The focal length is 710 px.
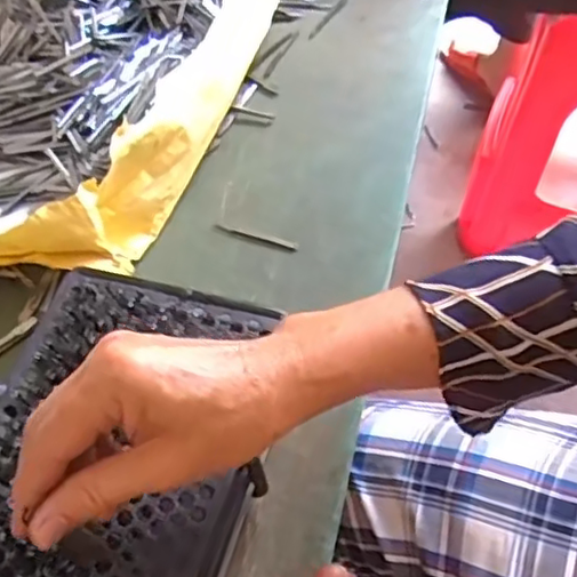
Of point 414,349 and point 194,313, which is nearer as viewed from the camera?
point 414,349

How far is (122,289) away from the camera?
0.423 m

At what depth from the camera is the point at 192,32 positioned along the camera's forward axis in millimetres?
659

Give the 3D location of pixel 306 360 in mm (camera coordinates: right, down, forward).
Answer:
(8, 30, 292)

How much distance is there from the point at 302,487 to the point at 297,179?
0.805 ft

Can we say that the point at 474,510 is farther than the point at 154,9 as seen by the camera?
No

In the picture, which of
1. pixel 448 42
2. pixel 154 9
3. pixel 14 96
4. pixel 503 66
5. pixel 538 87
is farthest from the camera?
pixel 448 42

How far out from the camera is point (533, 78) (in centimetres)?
106.5

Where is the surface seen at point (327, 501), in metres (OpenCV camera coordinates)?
(0.023, 0.125, 0.418)

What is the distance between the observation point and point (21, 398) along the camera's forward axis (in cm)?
38.7

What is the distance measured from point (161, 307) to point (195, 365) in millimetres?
136

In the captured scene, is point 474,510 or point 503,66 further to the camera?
point 503,66

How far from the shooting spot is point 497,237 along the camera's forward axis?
1.220m

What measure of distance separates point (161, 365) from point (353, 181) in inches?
12.61

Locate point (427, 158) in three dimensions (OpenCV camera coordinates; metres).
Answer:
(0.273, -0.255, 1.398)

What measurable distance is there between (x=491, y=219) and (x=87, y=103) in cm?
81.6

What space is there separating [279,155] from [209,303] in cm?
19.3

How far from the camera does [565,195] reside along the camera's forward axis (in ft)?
4.471

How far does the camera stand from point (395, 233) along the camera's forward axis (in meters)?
0.530

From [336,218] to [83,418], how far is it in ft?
1.013

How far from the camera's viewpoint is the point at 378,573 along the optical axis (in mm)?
475

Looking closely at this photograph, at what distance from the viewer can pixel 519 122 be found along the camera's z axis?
111.4 cm

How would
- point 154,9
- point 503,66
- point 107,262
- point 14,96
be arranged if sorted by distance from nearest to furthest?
point 107,262 → point 14,96 → point 154,9 → point 503,66
